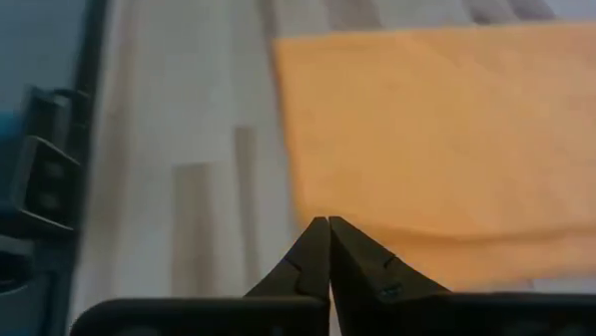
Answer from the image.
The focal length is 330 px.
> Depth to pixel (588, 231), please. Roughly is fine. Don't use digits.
two hundred thirteen millimetres
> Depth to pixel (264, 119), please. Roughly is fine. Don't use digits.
two hundred twenty-five millimetres
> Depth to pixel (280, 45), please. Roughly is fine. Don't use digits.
two hundred fifty-five millimetres
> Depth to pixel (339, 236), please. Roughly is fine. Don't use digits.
eighty-seven millimetres
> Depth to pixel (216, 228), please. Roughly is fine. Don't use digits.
one hundred ninety-one millimetres
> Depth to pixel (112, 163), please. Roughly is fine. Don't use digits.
two hundred one millimetres
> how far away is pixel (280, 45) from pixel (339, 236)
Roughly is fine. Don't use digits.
two hundred five millimetres
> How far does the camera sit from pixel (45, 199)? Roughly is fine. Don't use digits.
one hundred sixty-three millimetres
